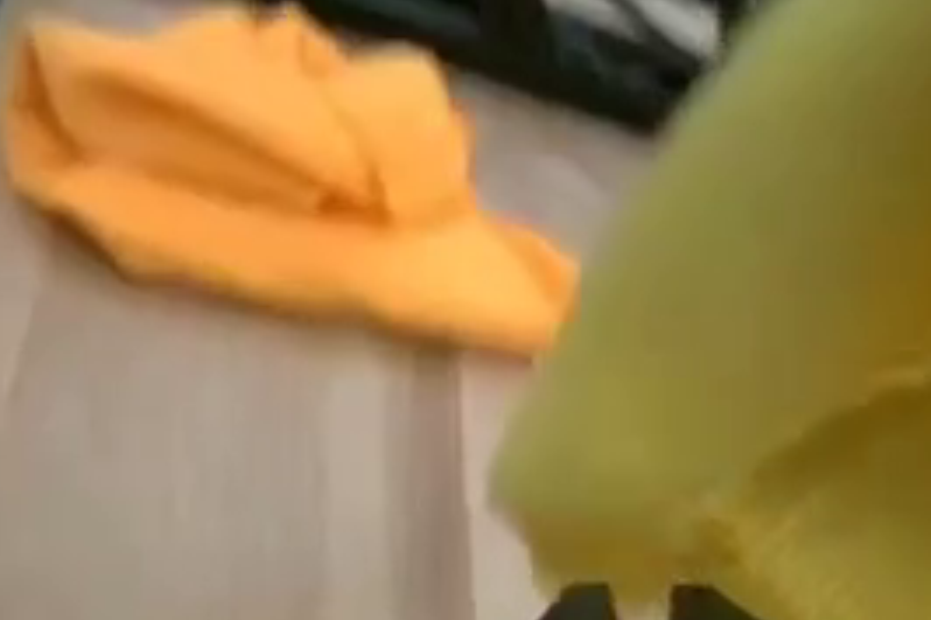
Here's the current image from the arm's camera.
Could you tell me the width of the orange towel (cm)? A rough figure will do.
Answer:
About 16 cm.
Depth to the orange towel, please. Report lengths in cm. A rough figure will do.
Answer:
About 37 cm.
